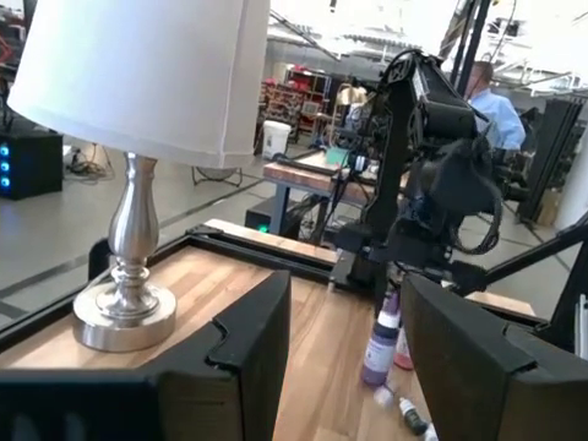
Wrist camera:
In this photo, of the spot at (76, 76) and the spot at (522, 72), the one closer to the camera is the spot at (76, 76).
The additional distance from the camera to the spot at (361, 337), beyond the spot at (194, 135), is 24.7 cm.
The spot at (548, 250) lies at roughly 68.9 cm from the camera.
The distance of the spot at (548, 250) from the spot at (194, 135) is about 64.9 cm.
